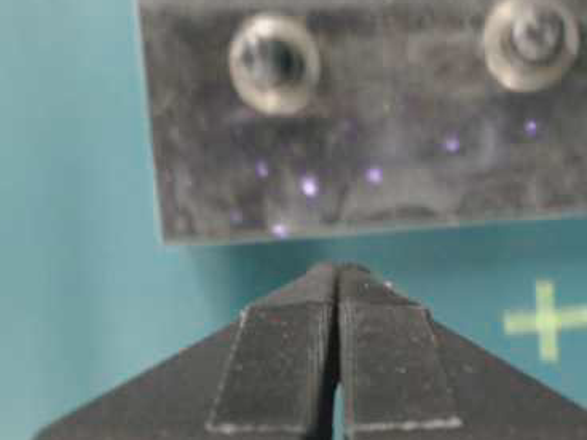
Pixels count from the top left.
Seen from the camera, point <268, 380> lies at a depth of one hundred four millimetres.
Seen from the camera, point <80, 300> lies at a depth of three hundred forty-eight millimetres.
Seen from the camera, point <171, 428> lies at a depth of ninety-two millimetres.
